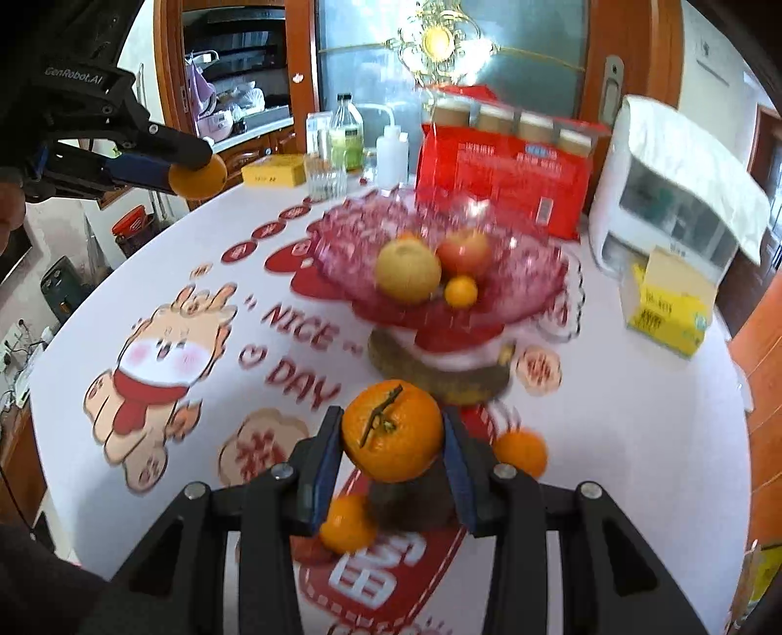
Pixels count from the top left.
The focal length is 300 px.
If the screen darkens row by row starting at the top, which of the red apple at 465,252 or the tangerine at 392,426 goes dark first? The red apple
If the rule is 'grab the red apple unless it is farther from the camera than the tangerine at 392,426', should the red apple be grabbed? No
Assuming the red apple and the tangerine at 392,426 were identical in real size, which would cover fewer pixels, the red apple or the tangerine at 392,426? The red apple
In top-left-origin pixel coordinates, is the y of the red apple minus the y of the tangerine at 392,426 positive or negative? Negative
